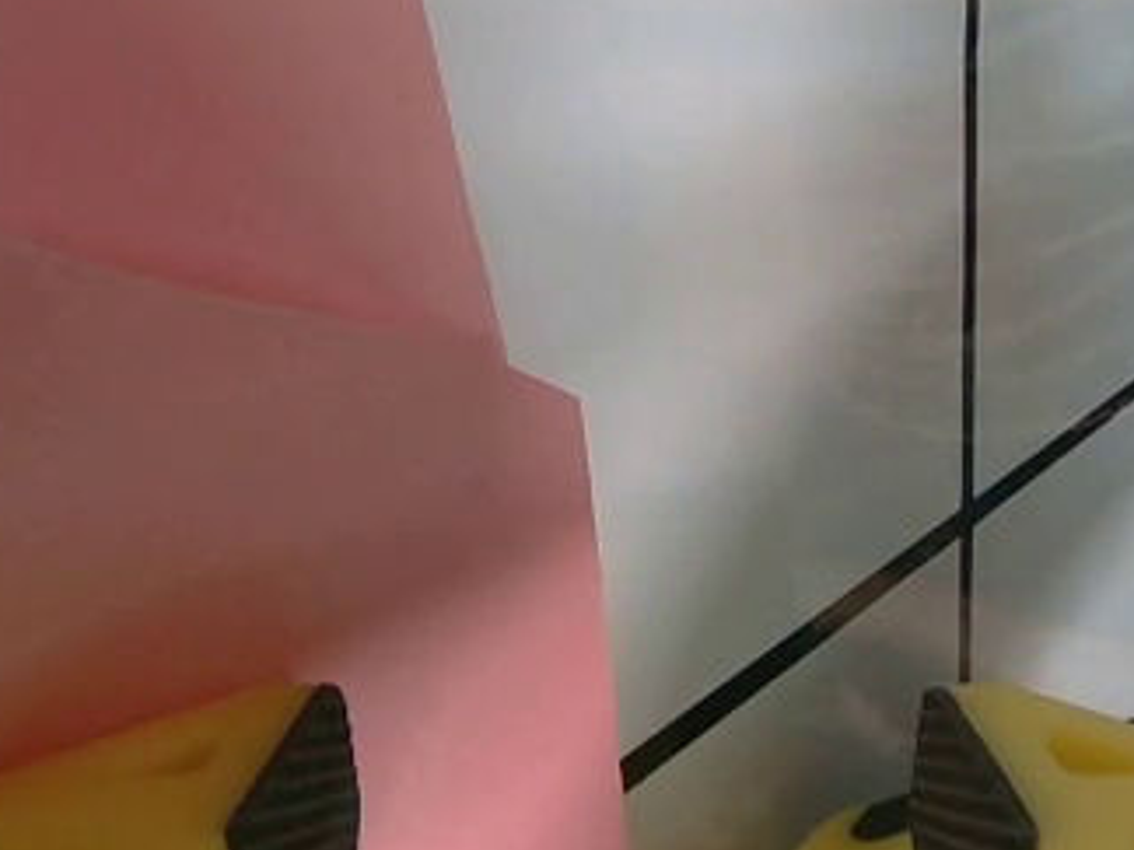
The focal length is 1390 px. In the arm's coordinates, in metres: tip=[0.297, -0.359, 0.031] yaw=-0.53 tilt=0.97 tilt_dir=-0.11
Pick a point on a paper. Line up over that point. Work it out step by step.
Paper: pixel (8, 376)
Going straight down, the gripper lands at: (403, 663)
Error right in the picture ≈ -0.031 m
Error up in the picture ≈ 0.028 m
Picture right, in the arm's axes = (cos(yaw), sin(yaw)) = (cos(-0.53), sin(-0.53)) = (0.863, -0.506)
Picture up, in the arm's axes = (-sin(yaw), cos(yaw)) = (0.506, 0.863)
Move = error right × picture right + error up × picture up = -0.031 × (0.863, -0.506) + 0.028 × (0.506, 0.863) = (-0.013, 0.040) m
New position = tip + move = (0.297, -0.359) + (-0.013, 0.040) = (0.284, -0.319) m
Length of the move = √((-0.013)² + 0.040²) = 0.042 m
Already lined up (within 0.02 m)? 0.042 ≥ 0.02, so no
